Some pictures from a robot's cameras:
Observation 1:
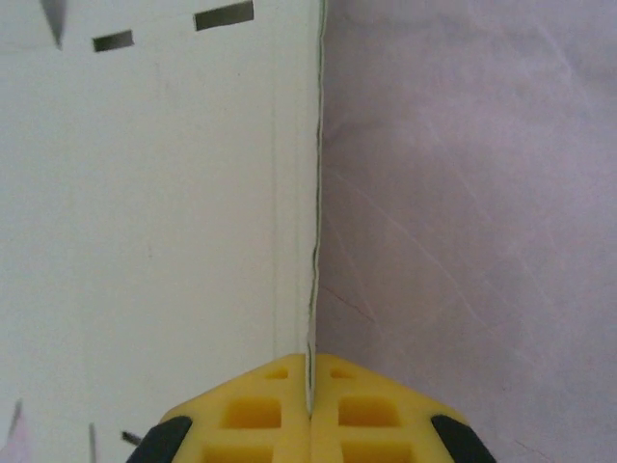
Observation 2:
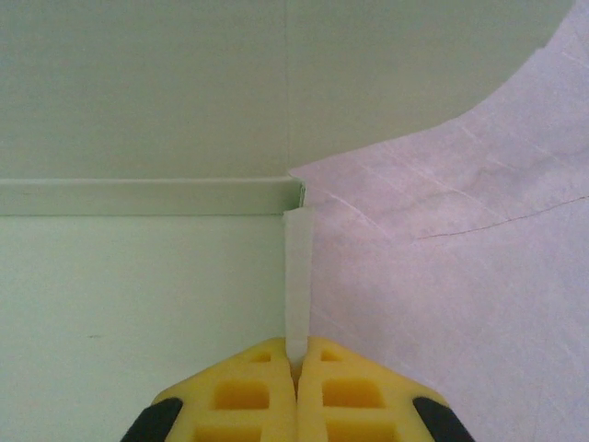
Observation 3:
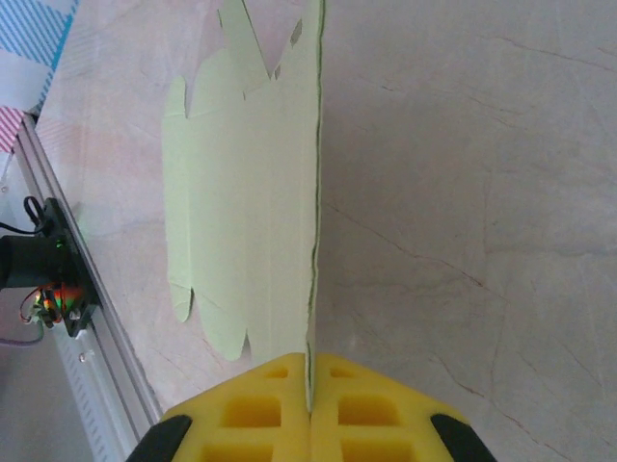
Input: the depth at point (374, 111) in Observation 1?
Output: ~109 mm.
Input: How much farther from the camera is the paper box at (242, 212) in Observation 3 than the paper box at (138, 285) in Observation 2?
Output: 175 mm.
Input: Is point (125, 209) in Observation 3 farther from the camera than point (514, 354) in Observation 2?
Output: Yes.
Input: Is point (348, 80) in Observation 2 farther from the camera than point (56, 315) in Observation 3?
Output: No.
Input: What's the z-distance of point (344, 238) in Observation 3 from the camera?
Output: ~241 mm.
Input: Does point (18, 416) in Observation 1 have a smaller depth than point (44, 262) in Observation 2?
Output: No.
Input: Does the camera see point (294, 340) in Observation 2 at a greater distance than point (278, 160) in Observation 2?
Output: No.
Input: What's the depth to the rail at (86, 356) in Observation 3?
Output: ~436 mm.
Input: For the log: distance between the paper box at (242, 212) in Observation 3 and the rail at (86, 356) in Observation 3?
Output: ~298 mm.
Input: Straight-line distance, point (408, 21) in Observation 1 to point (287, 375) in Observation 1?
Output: ~97 mm.
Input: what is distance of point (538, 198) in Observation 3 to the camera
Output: ~178 mm.
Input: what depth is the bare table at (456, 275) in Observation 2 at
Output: ~119 mm.
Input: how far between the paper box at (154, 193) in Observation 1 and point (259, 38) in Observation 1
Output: ~61 mm.
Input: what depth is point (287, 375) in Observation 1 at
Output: ~81 mm.
